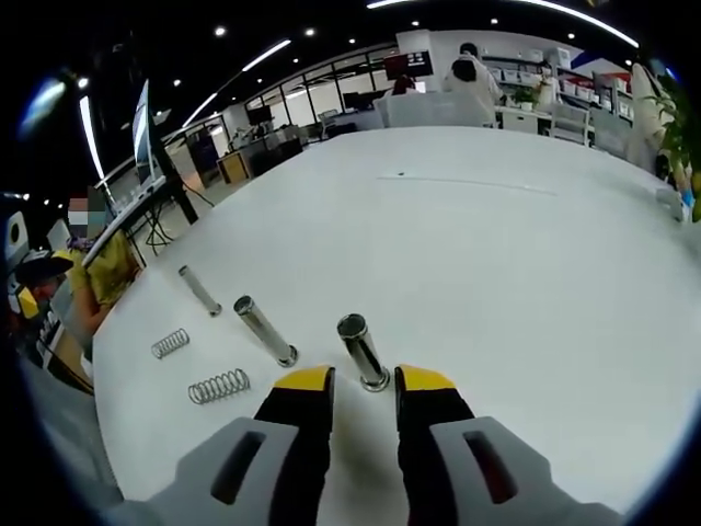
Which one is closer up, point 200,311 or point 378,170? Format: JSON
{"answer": "point 200,311"}
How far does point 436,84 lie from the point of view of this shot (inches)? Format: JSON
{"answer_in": 85.8}
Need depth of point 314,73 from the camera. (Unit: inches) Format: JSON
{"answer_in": 171.8}
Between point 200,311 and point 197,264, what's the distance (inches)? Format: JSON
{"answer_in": 4.9}
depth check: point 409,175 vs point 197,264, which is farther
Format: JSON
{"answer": "point 409,175"}
